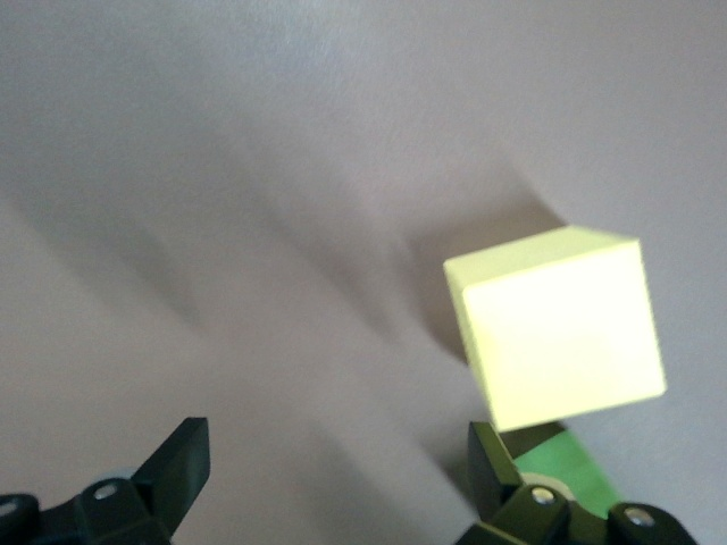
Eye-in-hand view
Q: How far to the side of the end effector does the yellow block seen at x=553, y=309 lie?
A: 0.077 meters to the right
